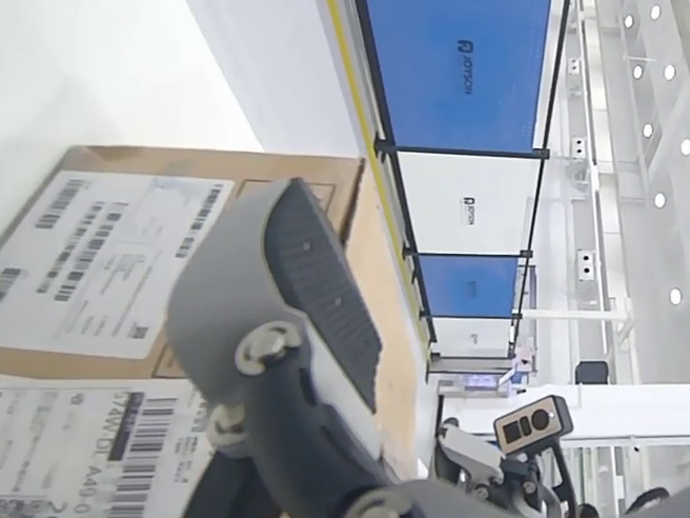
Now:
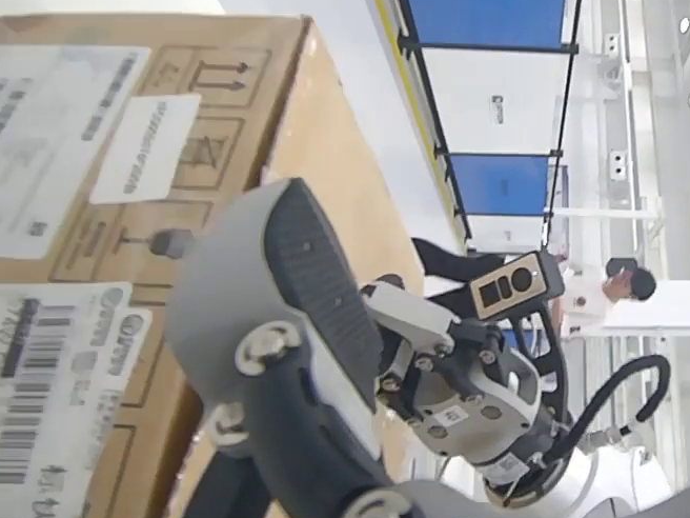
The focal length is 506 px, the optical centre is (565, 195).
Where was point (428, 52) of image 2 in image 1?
[403, 155]
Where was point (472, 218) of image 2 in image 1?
[438, 320]
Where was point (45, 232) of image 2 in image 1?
[147, 335]
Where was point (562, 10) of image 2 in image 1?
[534, 117]
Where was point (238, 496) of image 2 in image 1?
on the gripper
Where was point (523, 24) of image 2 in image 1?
[496, 130]
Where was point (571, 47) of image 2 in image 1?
[542, 152]
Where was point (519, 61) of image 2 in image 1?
[491, 164]
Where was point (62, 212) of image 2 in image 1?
[162, 318]
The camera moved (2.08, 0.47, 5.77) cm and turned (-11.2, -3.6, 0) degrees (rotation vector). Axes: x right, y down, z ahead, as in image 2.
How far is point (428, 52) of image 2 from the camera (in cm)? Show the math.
In image 1: (403, 155)
Lens distortion: small
Without the rotation = (403, 155) rotated by (11.2, 3.6, 0) degrees = (432, 54)
Parallax in x = 432 - 428 = 4 px, too small to triangulate
Depth by eye ≈ 329.8 cm
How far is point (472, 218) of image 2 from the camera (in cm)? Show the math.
In image 1: (438, 320)
Lens distortion: small
Without the rotation = (438, 320) rotated by (11.2, 3.6, 0) degrees = (474, 218)
Parallax in x = 474 - 472 = 2 px, too small to triangulate
Depth by eye ≈ 554.6 cm
